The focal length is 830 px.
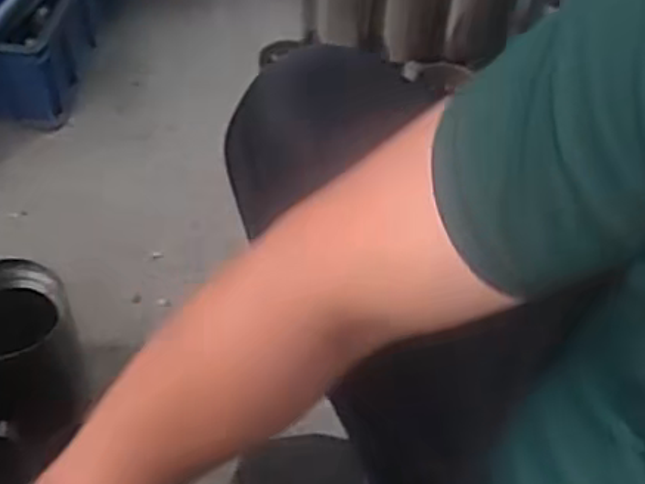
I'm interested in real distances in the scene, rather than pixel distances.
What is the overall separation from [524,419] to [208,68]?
1.39m

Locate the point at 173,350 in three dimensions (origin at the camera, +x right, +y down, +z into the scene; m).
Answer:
(-0.084, 0.061, 0.468)

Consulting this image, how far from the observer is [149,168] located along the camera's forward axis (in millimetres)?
1206

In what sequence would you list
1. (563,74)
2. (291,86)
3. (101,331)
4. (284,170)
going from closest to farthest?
(563,74), (291,86), (284,170), (101,331)

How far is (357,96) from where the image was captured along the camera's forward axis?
600mm

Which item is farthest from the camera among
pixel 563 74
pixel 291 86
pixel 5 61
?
pixel 5 61

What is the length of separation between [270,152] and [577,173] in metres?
0.32

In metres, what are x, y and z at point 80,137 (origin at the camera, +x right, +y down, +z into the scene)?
(-0.363, -0.156, 1.250)

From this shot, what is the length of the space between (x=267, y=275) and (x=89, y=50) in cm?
106.3

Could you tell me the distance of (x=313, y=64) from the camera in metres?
0.56

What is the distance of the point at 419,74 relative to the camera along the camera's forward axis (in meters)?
1.19

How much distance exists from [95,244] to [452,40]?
0.57 meters

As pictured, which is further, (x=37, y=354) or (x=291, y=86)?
(x=37, y=354)

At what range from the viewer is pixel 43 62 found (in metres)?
1.16

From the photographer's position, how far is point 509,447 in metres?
0.41

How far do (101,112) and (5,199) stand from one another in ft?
0.76

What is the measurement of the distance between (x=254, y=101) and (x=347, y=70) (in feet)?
0.22

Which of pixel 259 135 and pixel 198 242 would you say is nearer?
pixel 259 135

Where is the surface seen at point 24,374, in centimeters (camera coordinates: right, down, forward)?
(-28.9, 12.8, 80.6)

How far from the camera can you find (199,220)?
1.14 metres

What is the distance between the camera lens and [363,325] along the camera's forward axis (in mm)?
424

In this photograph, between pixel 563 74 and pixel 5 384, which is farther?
pixel 5 384

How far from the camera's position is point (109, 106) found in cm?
134.5
